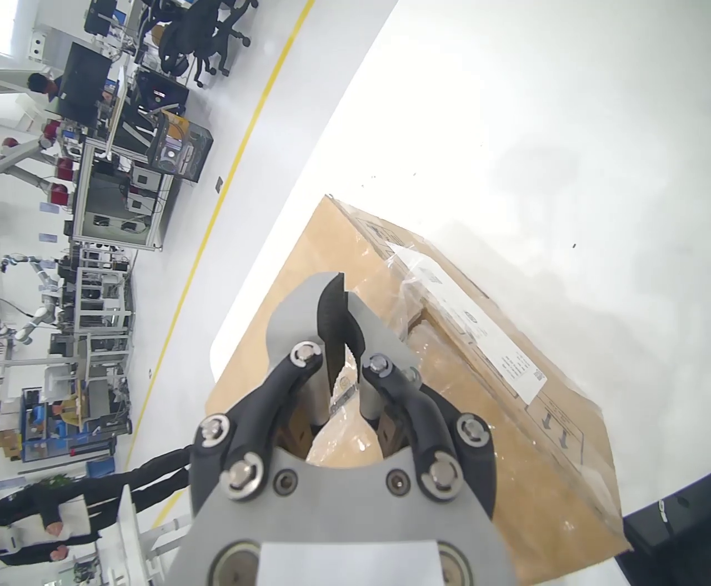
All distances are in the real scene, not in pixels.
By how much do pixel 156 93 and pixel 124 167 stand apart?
0.923 m

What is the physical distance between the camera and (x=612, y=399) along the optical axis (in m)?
0.205

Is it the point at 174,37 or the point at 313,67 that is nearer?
the point at 313,67

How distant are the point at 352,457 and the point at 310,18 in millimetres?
2285

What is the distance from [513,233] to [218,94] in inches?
122.35

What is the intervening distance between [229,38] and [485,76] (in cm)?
314.8

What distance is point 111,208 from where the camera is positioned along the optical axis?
2.814 meters

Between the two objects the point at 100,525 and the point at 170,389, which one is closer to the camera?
the point at 100,525

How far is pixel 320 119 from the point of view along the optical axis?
1.414 m

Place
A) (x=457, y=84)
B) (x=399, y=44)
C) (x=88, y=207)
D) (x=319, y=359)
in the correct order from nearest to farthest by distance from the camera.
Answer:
(x=319, y=359) < (x=457, y=84) < (x=399, y=44) < (x=88, y=207)

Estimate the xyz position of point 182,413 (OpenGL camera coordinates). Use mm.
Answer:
(-1621, -1166, -2572)

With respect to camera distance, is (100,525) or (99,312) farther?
(99,312)

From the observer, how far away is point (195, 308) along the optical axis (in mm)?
2434

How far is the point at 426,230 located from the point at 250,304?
0.420m

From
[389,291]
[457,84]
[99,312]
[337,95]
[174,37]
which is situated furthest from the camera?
[99,312]

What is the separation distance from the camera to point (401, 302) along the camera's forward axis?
146 mm

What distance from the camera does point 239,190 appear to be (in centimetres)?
198.3

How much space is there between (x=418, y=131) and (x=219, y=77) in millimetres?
3058

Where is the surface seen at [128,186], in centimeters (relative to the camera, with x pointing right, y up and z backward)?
(-235.7, 118.7, -275.2)

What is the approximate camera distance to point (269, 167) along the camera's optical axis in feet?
5.649

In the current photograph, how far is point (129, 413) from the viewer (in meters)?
4.260

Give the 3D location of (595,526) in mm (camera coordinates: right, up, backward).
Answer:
(90, -83, -83)

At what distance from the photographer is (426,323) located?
13.8 cm
